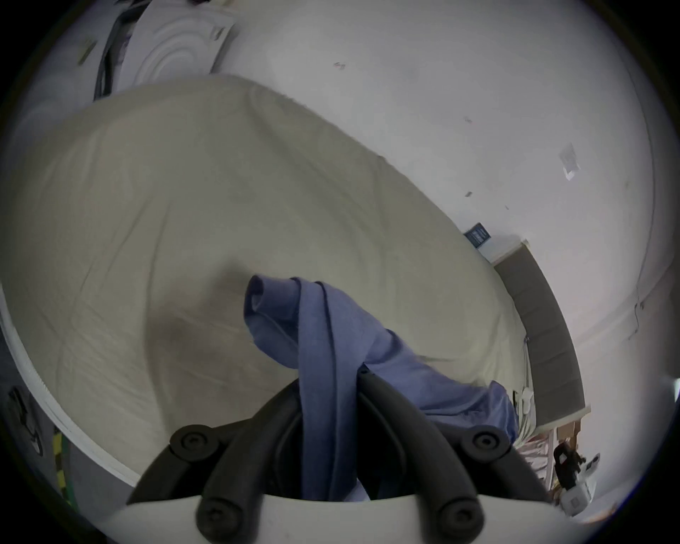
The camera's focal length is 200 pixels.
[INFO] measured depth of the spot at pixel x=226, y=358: 15 centimetres
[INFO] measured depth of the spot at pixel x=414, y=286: 38 centimetres
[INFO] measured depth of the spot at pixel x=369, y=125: 81 centimetres
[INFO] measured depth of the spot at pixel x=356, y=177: 51 centimetres
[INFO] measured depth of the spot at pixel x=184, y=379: 12 centimetres
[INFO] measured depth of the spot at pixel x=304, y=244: 27 centimetres
